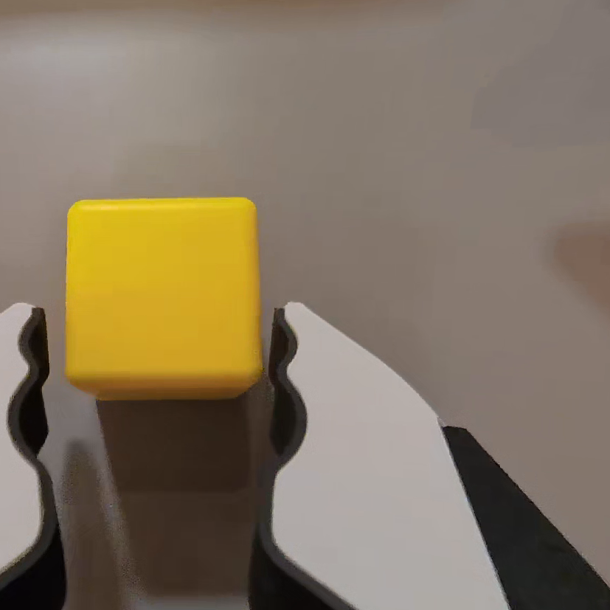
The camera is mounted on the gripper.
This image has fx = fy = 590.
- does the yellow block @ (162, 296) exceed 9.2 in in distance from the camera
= no
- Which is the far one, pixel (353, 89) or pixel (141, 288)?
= pixel (353, 89)
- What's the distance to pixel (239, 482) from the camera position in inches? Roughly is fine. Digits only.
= 6
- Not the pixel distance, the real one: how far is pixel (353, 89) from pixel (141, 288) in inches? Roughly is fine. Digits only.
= 4
